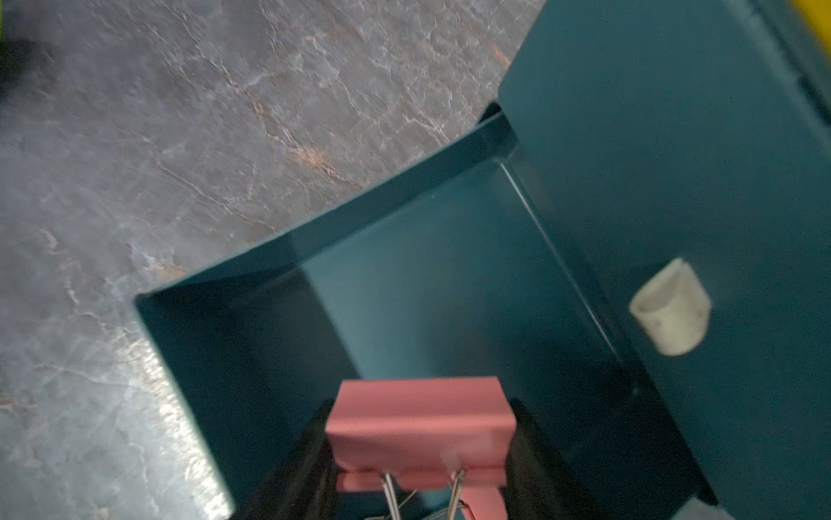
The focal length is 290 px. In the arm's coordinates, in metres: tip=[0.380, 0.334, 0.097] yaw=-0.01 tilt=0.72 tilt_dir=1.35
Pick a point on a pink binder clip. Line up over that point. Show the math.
Pink binder clip: pixel (420, 427)
Where the gripper would land: (419, 419)
Offset right in the picture ≈ -0.004 m
Offset up in the picture ≈ 0.005 m, ignoring height (the point only appears below the landing spot because of the viewpoint)
Picture right, in the arm's axes = (cos(yaw), sin(yaw)) = (cos(-0.01), sin(-0.01)) = (1.000, -0.010)
Picture up, in the arm's axes = (-sin(yaw), cos(yaw)) = (0.010, 1.000)
Move = offset right * picture right + offset up * picture up = -0.004 * (1.000, -0.010) + 0.005 * (0.010, 1.000) = (-0.004, 0.005) m
New position = tip + move = (0.380, 0.334) + (-0.004, 0.005) = (0.376, 0.339) m
Distance to move = sqrt((-0.004)^2 + 0.005^2) = 0.006 m
Lined up before moving (within 0.02 m)? 0.006 < 0.02, so yes
